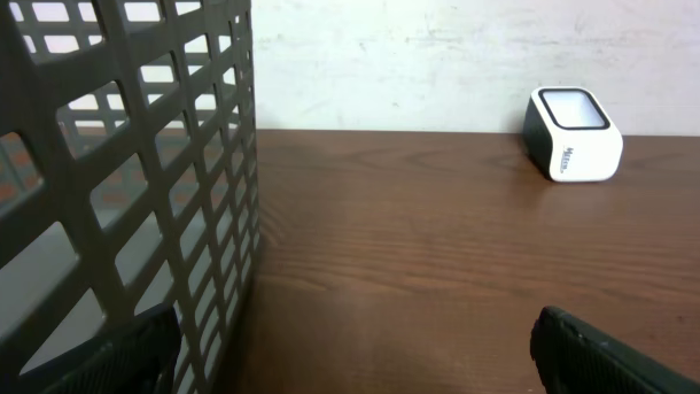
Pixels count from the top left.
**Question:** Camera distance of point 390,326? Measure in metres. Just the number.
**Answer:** 0.287

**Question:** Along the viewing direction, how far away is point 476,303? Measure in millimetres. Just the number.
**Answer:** 306

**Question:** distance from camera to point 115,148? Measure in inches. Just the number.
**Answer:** 4.3

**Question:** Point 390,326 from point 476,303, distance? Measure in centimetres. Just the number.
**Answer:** 7.7

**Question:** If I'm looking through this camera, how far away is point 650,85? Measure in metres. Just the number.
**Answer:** 0.533

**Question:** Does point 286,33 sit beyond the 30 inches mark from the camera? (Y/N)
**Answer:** N.

